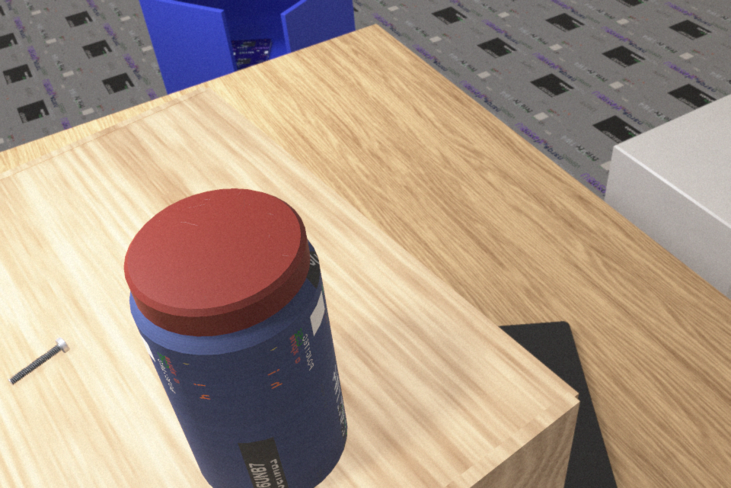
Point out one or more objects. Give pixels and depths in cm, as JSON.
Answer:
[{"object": "jar", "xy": [241, 337], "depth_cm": 28.5}]

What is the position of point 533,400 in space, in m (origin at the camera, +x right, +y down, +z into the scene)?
(0.088, 0.082, 0.399)

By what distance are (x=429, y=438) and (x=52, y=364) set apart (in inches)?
8.80

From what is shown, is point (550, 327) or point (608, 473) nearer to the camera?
point (608, 473)

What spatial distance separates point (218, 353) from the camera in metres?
0.28

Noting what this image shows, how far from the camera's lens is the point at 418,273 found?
0.47 m

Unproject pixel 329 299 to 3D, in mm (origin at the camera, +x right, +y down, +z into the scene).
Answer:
(-22, 34, 463)

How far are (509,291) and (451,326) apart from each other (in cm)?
83.4

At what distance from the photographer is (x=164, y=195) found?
0.55m

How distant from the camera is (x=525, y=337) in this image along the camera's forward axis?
116.5 centimetres

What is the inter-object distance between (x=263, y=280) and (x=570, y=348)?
93.9 cm

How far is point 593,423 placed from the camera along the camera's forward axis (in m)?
1.05

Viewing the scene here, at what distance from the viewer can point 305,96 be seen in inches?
68.25

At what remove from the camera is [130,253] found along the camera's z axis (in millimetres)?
298

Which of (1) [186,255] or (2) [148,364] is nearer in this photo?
(1) [186,255]

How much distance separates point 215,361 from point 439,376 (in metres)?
0.16

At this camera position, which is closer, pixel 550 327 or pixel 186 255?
pixel 186 255

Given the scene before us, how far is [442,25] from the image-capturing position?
373.6 cm
